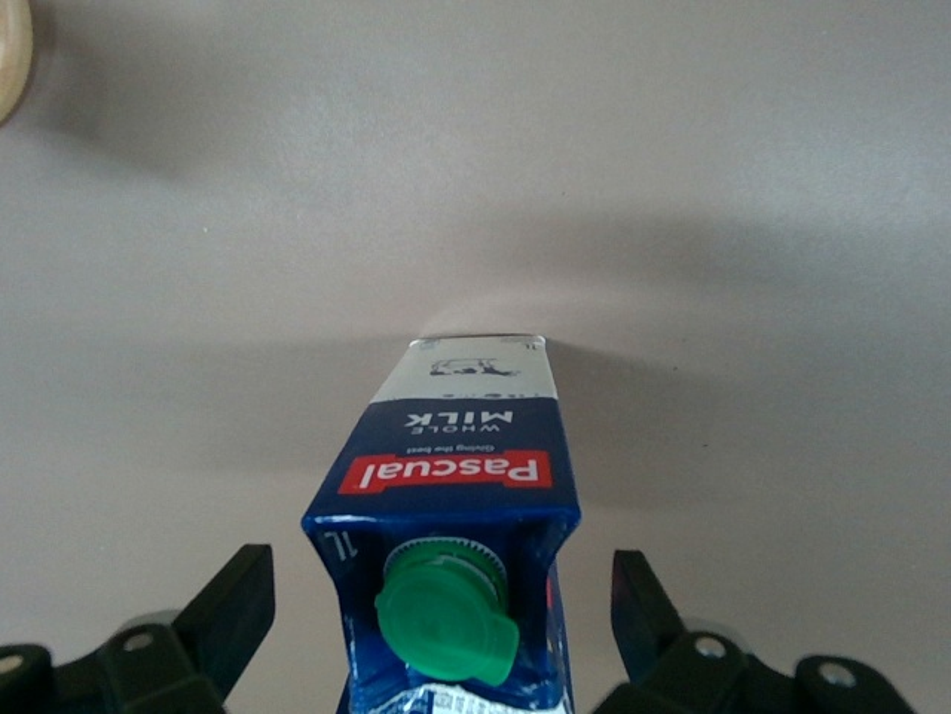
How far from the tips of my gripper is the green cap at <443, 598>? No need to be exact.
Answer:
3 centimeters.
